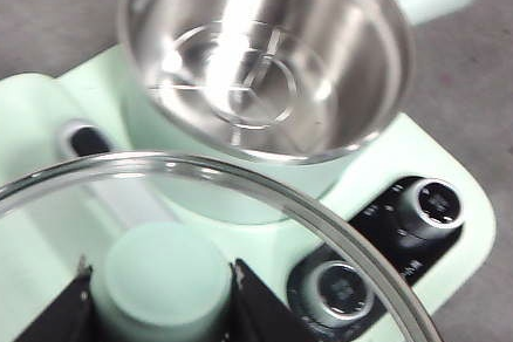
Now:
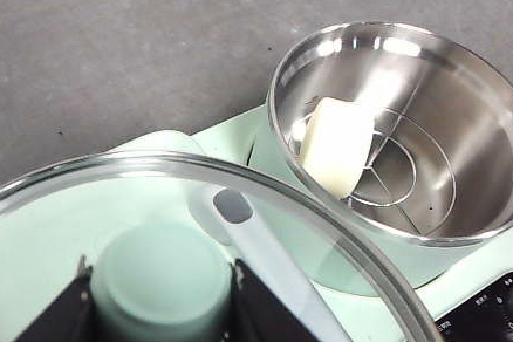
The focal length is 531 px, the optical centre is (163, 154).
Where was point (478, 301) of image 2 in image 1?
[369, 212]
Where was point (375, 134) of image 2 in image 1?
[248, 51]
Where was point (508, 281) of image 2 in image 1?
[398, 188]
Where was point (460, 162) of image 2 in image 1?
[338, 66]
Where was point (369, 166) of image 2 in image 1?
[246, 88]
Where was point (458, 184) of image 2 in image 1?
[338, 90]
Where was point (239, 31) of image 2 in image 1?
out of view
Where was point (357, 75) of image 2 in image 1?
out of view
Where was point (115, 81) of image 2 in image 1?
out of view
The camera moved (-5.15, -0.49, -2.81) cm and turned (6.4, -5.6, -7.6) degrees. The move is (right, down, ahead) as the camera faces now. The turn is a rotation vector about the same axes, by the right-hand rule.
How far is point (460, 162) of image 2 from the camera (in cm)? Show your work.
Match in image 1: (338, 66)
Lens distortion: small
Without the rotation = (338, 66) rotated by (-6.4, 5.6, 7.6) degrees = (402, 152)
Disparity in x = 402 − 460 = -58 px
Pixels from centre = 402 − 163 = 239 px
Depth = (focal length × move right − pixels from centre × move ahead) ÷ disparity = (531 × (-5.15) − 239 × (-2.81)) ÷ (-58) = (-2734.65 − (-671.59)) ÷ (-58) = -2063.06 ÷ (-58) = 35.6 cm
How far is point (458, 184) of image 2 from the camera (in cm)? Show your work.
Match in image 1: (338, 90)
Lens distortion: small
Without the rotation = (338, 90) rotated by (-6.4, 5.6, 7.6) degrees = (400, 176)
Disparity in x = 400 − 458 = -58 px
Pixels from centre = 400 − 163 = 237 px
Depth = (focal length × move right − pixels from centre × move ahead) ÷ disparity = (531 × (-5.15) − 237 × (-2.81)) ÷ (-58) = (-2734.65 − (-665.97)) ÷ (-58) = -2068.68 ÷ (-58) = 35.7 cm
